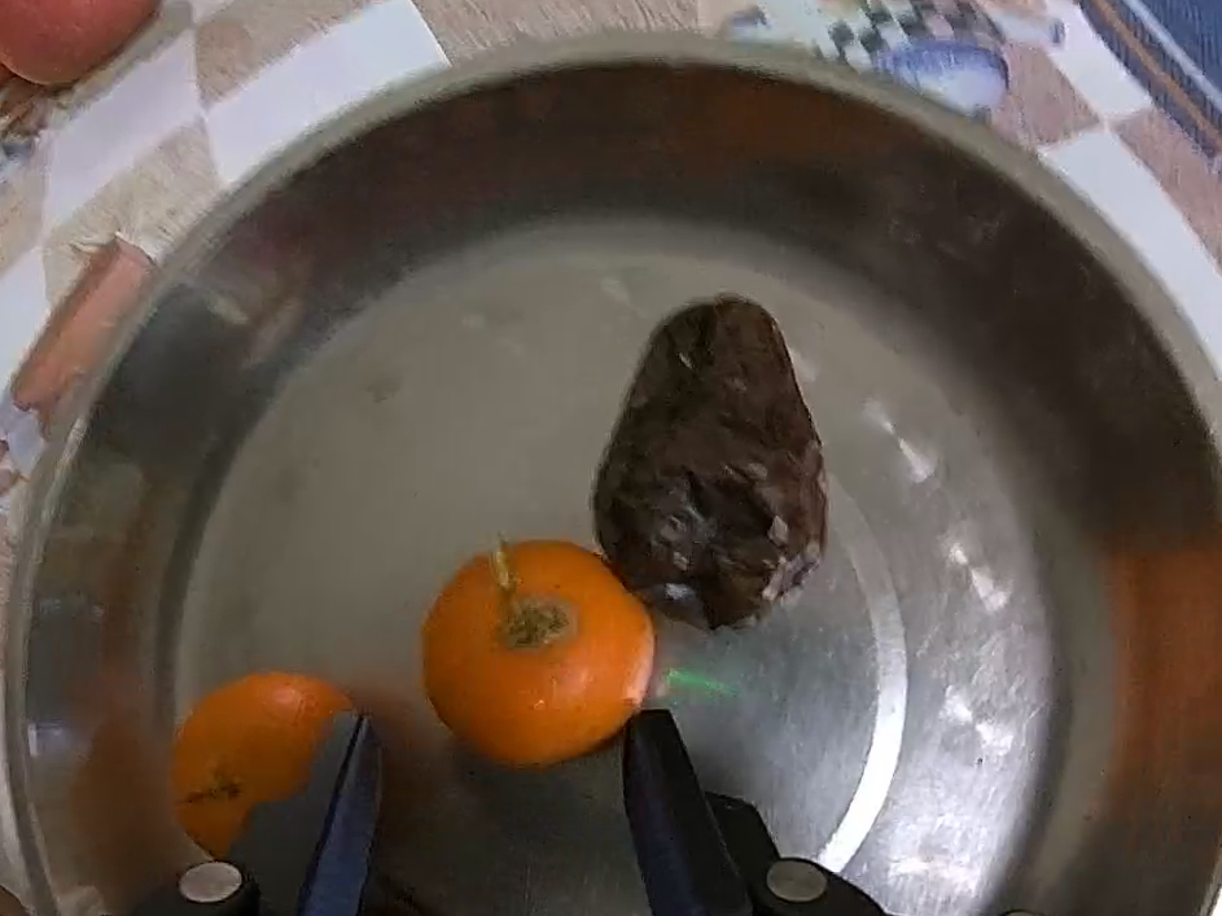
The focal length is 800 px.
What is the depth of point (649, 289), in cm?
14.8
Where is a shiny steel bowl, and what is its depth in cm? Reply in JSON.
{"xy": [1019, 689], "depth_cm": 11.3}
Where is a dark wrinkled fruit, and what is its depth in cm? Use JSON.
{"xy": [709, 502], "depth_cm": 10.7}
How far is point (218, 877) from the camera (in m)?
0.078
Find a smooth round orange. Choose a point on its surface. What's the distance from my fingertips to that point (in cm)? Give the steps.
Where the fingertips would meet: at (500, 750), depth ≈ 12.9 cm
Smooth round orange: at (537, 643), depth ≈ 11.2 cm
Forward = object depth − fingertip depth = 11.2 − 12.9 = -1.7 cm
Right of the fingertips ≈ 0.5 cm
Down from the fingertips ≈ -2.1 cm
Straight-line distance = √(forward² + right² + down²) = √((-1.7)² + 0.5² + (-2.1)²) = 2.7 cm
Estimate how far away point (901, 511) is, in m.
0.127
